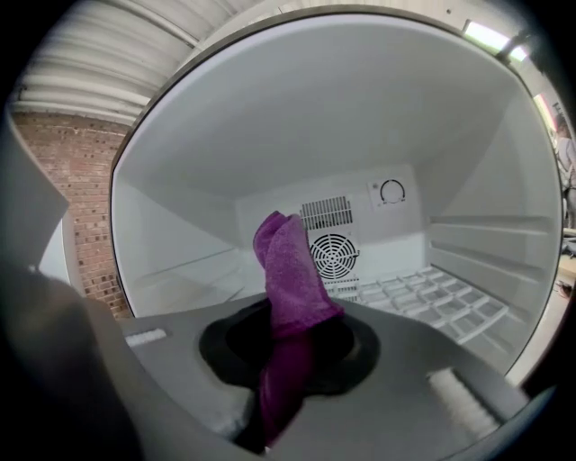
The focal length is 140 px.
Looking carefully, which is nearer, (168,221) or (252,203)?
(168,221)

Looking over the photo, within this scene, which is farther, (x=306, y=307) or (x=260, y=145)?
(x=260, y=145)

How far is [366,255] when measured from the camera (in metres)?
0.203

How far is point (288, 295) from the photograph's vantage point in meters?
0.080

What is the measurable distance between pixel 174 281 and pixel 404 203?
1.111ft

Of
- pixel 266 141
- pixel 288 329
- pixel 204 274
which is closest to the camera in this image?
pixel 288 329

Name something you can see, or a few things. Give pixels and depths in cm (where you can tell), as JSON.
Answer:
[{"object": "dial", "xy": [391, 191], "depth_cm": 18.7}, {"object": "ribbed shelf", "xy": [432, 306]}, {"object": "fan grille", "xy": [333, 255], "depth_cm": 21.0}]

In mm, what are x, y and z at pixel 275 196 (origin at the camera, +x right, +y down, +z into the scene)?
(-28, -54, 232)

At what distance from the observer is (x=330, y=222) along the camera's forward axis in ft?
0.705

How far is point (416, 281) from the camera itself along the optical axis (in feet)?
0.482

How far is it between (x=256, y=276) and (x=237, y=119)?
24.9 cm

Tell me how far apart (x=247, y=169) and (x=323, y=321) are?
0.526 feet

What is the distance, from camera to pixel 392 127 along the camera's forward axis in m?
0.090

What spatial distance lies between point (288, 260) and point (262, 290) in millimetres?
202

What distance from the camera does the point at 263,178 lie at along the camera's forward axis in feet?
0.597

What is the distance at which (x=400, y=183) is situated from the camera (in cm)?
18.1

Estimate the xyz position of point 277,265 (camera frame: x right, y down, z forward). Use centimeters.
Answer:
(-1.0, 2.4, 8.8)

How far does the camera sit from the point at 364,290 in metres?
0.175
